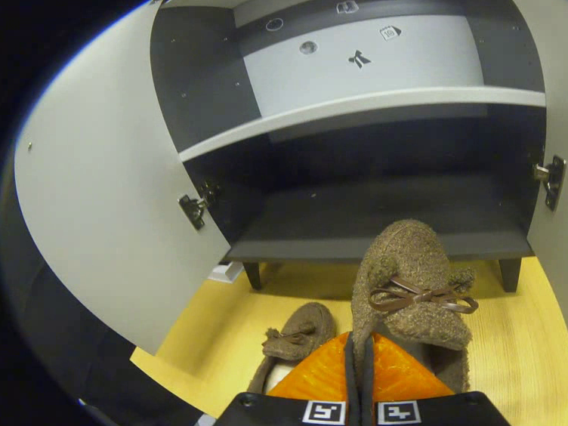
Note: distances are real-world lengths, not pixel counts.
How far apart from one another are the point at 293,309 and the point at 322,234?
0.15 meters

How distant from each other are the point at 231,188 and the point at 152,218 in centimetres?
16.5

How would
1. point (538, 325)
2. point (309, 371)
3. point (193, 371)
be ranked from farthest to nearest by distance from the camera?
point (193, 371) > point (538, 325) > point (309, 371)

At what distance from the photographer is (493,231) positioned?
0.21 metres

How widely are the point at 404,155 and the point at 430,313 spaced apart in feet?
1.49

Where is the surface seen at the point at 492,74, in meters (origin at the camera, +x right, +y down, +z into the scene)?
(0.319, -0.299, 0.234)

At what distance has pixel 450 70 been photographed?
1.022 ft

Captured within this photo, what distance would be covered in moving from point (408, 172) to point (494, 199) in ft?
0.66

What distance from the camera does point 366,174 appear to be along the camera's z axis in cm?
49.7

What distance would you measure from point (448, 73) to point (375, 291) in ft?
1.59

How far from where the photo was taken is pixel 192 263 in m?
0.34

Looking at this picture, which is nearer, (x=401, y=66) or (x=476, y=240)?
(x=476, y=240)

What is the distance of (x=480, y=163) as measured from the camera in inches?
14.54

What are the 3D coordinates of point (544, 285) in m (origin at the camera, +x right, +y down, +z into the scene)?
(0.391, 0.123, 0.188)

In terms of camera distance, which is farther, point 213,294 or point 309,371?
point 213,294

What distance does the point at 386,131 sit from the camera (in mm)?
456

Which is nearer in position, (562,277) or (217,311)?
(562,277)

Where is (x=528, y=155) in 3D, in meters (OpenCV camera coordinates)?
(0.264, -0.089, 0.160)

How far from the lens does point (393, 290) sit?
5.19 inches

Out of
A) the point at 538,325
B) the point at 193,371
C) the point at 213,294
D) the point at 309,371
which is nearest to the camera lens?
the point at 309,371

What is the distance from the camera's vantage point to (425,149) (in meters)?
0.44

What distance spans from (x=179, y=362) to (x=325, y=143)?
60.6 cm

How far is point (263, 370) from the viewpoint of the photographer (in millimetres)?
239
